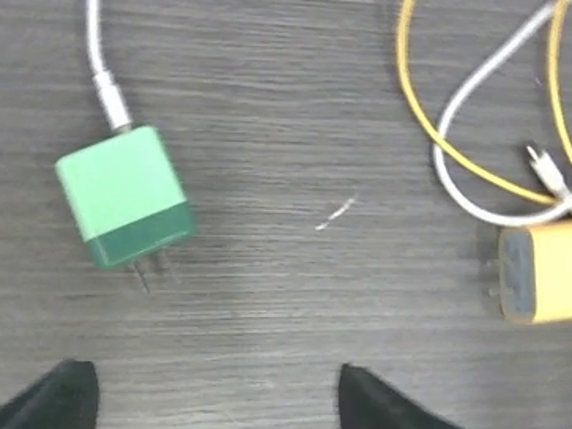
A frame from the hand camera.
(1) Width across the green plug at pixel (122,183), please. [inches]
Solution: 1.6 in
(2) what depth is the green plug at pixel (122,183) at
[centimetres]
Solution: 22.5 cm
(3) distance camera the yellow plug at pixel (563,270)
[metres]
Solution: 0.256 m
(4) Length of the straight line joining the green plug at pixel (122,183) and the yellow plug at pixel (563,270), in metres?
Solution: 0.183 m
